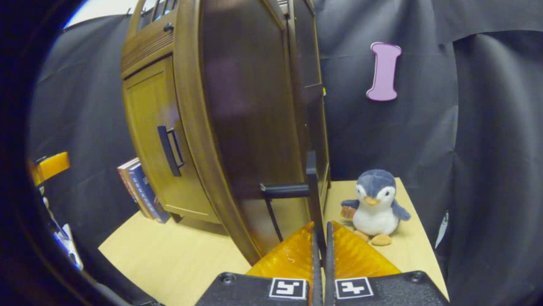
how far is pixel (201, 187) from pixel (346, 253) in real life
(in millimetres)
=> 485 millimetres
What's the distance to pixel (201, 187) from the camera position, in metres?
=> 0.512 metres
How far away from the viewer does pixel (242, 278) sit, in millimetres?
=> 69 millimetres
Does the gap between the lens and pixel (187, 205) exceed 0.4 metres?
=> yes
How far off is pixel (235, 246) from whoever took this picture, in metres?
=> 0.563 metres
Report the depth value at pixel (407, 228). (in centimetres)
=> 44.4 centimetres
